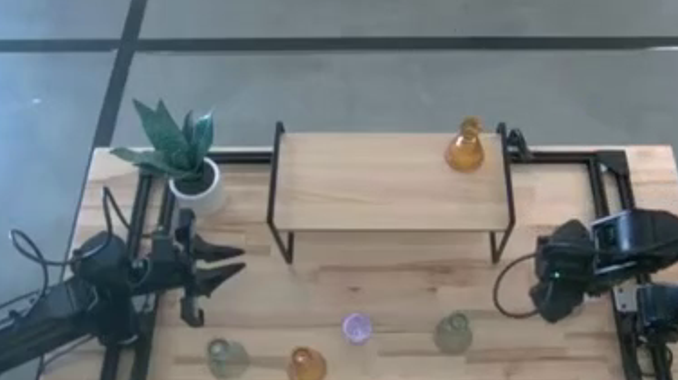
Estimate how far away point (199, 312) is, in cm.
89.2
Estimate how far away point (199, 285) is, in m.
0.857
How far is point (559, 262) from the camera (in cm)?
75.9
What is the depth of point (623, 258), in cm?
71.4
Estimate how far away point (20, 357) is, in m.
0.900
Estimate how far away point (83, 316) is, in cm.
85.3
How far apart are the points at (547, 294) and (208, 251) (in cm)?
52.1
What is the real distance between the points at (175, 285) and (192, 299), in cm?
5.7
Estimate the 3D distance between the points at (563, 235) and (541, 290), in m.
0.091
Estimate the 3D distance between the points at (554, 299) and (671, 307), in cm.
19.7
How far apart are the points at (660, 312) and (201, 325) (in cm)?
70.8
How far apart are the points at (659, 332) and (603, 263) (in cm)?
26.4
